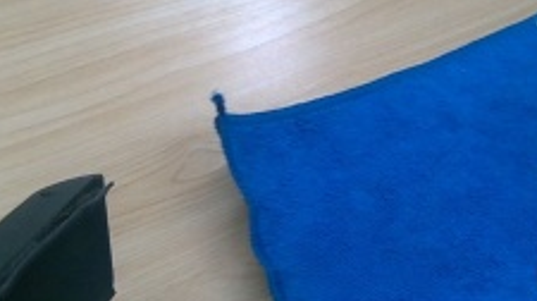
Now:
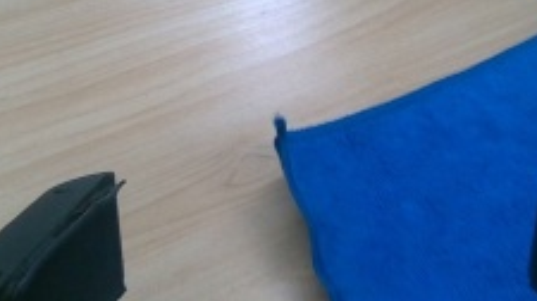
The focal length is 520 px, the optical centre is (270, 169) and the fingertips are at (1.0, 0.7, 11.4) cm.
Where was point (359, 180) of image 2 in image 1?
[308, 168]
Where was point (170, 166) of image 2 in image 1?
[116, 161]
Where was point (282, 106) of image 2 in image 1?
[236, 100]
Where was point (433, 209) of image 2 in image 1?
[383, 197]
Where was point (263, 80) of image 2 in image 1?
[219, 75]
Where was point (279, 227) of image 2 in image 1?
[224, 223]
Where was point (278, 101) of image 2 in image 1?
[232, 96]
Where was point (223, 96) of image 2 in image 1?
[176, 92]
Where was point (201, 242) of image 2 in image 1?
[142, 238]
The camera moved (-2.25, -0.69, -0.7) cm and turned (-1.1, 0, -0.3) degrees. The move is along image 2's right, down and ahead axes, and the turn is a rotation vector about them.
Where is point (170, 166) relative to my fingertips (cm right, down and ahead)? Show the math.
In image 1: (116, 161)
Lens distortion: small
With the camera's turn undone = (116, 161) rotated by (1.1, 0, 0.3) degrees = (116, 150)
Disparity in x = 116 - 170 = -54 px
Pixels from centre = 116 - 270 = -154 px
Depth = (focal length * move right - pixels from centre * move ahead) / disparity = (520 * (-2.25) - (-154) * (-0.7)) / (-54) = (-1170 - 107.8) / (-54) = -1277.8 / (-54) = 23.7 cm
Right of the camera = (x - centre x) * depth / focal length = (170 - 270) * 23.7 / 520 = -4.6 cm
Down from the camera = (y - centre y) * depth / focal length = (166 - 169) * 23.7 / 520 = -0.1 cm
Offset = (right, down, depth) - fingertips = (-4.6, -0.1, 23.7) - (1.0, 0.7, 11.4) = (-5.6, -0.8, 12.3) cm
Between the fingers? no
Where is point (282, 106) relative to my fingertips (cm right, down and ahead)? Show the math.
In image 1: (236, 100)
Lens distortion: small
With the camera's turn undone = (236, 100) rotated by (1.1, 0, 0.3) degrees = (236, 90)
Disparity in x = 236 - 282 = -46 px
Pixels from centre = 236 - 270 = -34 px
Depth = (focal length * move right - pixels from centre * move ahead) / disparity = (520 * (-2.25) - (-34) * (-0.7)) / (-46) = (-1170 - 23.8) / (-46) = -1193.8 / (-46) = 26.0 cm
Right of the camera = (x - centre x) * depth / focal length = (282 - 270) * 26.0 / 520 = 0.6 cm
Down from the camera = (y - centre y) * depth / focal length = (106 - 169) * 26.0 / 520 = -3.1 cm
Offset = (right, down, depth) - fingertips = (0.6, -3.1, 26.0) - (1.0, 0.7, 11.4) = (-0.4, -3.8, 14.6) cm
Between the fingers? no
